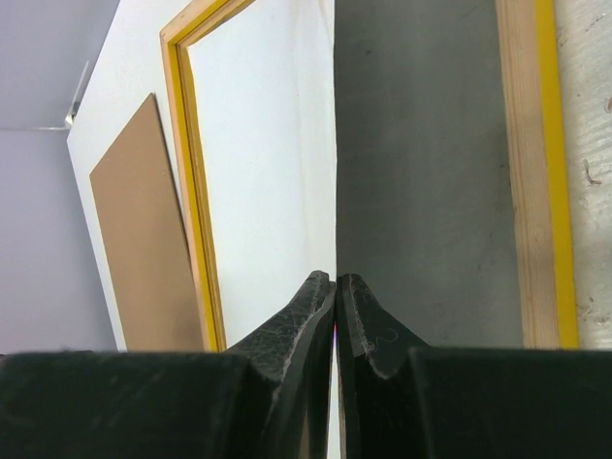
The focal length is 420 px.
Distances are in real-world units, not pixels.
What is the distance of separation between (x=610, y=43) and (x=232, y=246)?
12.41 inches

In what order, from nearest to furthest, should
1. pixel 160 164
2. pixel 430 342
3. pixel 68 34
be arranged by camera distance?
pixel 430 342 → pixel 160 164 → pixel 68 34

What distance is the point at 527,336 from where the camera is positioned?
0.18 m

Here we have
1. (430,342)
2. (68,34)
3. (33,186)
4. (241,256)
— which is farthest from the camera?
(33,186)

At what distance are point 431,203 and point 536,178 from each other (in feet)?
0.20

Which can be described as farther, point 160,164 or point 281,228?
point 160,164

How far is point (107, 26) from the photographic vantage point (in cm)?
57.5

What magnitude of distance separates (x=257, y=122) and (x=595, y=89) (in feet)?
0.78

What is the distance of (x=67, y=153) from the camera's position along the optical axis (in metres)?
0.84

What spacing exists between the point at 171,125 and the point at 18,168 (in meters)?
0.49

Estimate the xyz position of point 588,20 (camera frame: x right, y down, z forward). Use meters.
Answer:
(0.109, -0.081, 0.152)

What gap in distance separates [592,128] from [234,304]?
325 mm

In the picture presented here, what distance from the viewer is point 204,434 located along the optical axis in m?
0.03

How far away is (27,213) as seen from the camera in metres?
0.77

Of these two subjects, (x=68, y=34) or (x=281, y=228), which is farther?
(x=68, y=34)

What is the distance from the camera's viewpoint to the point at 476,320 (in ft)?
0.68

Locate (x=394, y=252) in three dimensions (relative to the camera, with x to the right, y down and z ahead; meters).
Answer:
(0.052, 0.014, 0.244)

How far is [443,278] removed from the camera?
220mm

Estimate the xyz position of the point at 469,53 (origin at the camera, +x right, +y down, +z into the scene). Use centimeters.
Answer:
(7.7, -8.3, 19.1)

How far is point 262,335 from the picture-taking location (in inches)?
3.47

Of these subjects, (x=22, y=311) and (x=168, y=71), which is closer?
(x=168, y=71)

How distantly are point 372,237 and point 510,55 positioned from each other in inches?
4.94

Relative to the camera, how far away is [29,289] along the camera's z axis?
0.74m
